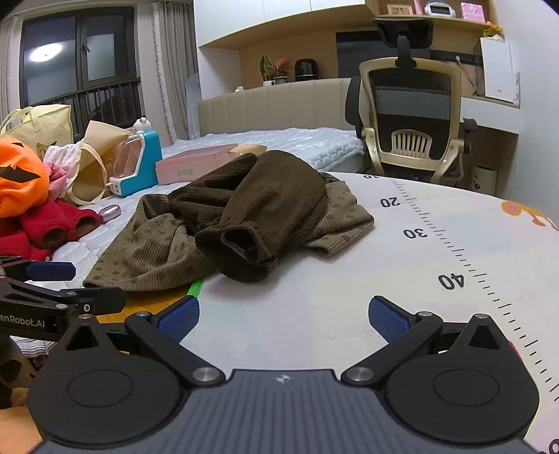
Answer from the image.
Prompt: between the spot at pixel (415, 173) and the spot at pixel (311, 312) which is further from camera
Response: the spot at pixel (415, 173)

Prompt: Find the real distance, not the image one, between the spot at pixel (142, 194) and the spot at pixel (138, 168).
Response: 8.4 cm

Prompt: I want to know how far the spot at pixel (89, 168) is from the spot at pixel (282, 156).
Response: 62.8 cm

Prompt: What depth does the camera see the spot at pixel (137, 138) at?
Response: 62.7 cm

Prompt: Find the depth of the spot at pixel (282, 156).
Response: 42.8 cm

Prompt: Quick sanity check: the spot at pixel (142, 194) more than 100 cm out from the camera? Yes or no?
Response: no

